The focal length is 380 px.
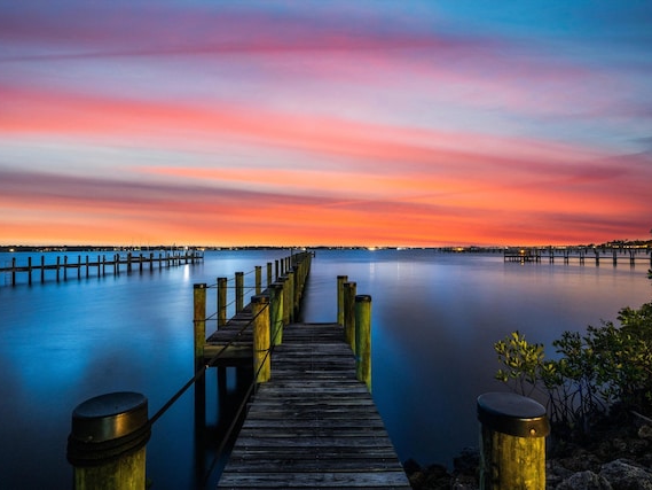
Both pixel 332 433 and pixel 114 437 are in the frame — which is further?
pixel 332 433

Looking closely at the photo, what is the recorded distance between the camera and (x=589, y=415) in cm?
824

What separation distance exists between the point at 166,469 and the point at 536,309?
23.6 metres

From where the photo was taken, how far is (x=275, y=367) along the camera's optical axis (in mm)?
7236

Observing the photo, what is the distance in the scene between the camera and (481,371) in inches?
510

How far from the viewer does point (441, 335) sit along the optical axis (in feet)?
58.6

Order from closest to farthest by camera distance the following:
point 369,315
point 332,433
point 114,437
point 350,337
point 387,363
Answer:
point 114,437
point 332,433
point 369,315
point 350,337
point 387,363

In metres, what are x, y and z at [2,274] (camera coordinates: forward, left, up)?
(48.46, 42.61, -4.01)

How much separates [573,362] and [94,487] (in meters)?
8.23

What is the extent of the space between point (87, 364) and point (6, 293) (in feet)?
79.0

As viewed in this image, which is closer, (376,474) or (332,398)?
(376,474)

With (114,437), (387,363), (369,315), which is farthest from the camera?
(387,363)

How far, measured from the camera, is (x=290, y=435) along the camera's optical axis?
15.3ft

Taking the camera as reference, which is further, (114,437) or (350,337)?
(350,337)

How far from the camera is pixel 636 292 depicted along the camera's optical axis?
33.0 metres

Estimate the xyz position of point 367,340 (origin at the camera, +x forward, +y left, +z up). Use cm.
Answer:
(681, -74, -172)

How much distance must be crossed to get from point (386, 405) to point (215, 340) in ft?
16.3

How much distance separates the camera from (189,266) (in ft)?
234

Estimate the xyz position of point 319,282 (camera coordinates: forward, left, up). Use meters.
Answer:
(40.02, 0.77, -4.08)

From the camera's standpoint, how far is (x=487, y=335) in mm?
17739

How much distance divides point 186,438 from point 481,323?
1664 cm

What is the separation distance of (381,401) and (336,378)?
4677mm

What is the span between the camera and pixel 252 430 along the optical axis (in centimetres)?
473
